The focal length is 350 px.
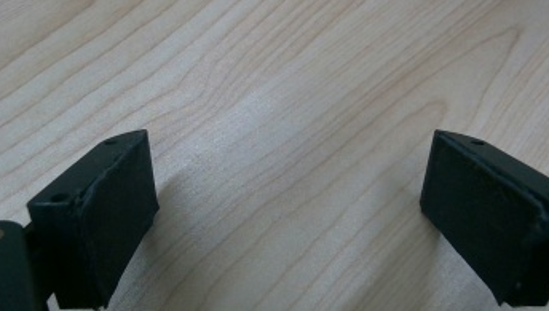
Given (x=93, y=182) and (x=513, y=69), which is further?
(x=513, y=69)

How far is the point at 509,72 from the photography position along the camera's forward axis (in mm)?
131

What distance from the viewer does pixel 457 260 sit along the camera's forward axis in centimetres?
10.2

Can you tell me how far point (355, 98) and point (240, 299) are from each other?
0.077 metres

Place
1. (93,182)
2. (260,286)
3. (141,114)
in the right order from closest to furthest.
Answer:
1. (93,182)
2. (260,286)
3. (141,114)

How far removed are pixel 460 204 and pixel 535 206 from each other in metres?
0.020

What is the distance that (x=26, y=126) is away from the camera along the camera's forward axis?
0.114 meters

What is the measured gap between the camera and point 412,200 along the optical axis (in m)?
0.109

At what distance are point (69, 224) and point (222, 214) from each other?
1.95 inches

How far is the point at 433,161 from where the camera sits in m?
0.094

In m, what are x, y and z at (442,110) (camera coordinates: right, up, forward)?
(0.059, 0.016, 0.123)

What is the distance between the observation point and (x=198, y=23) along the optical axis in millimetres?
135

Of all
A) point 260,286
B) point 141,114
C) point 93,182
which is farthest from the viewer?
point 141,114

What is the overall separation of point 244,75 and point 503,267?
3.74 inches

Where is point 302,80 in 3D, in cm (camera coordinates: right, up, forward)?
(1.0, 2.7, 12.6)

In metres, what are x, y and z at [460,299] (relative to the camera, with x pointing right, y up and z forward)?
(0.053, -0.041, 0.097)

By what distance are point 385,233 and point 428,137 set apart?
3.8 centimetres

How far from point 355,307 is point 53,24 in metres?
0.146

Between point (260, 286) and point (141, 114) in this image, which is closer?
point (260, 286)

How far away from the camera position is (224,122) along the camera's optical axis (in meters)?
0.118

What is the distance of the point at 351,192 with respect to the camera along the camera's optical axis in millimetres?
109

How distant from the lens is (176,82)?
0.124 metres
